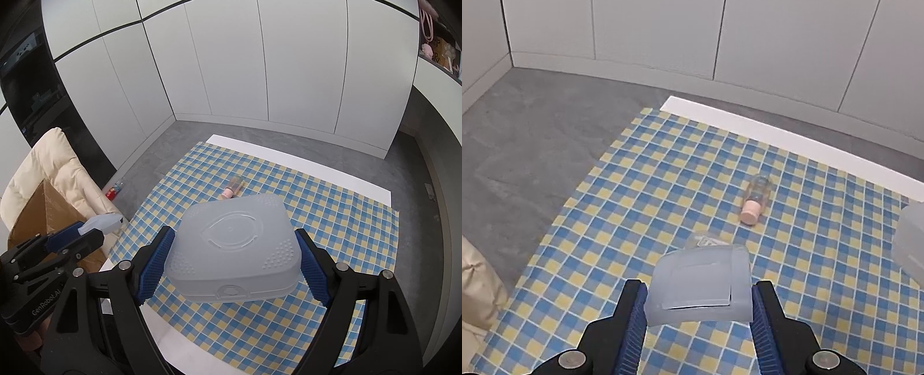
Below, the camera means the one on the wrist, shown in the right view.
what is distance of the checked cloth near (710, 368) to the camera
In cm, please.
28.8 centimetres
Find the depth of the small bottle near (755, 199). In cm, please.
39.3 centimetres
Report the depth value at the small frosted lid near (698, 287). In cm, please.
12.6 centimetres
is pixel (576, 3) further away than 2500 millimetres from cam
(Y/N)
N
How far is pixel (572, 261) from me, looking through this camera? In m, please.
0.344 metres
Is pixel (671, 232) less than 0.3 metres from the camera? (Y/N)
N
